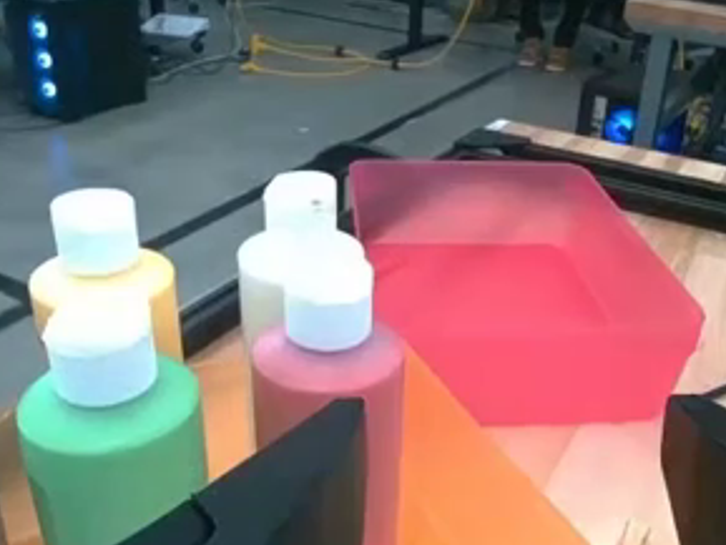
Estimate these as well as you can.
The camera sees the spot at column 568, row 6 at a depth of 4.3 m.
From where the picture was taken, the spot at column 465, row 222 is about 0.7 m away.
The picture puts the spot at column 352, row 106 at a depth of 4.0 m.
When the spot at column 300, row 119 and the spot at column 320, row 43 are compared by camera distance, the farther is the spot at column 320, row 43.
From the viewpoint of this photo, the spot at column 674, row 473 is 0.1 m away.
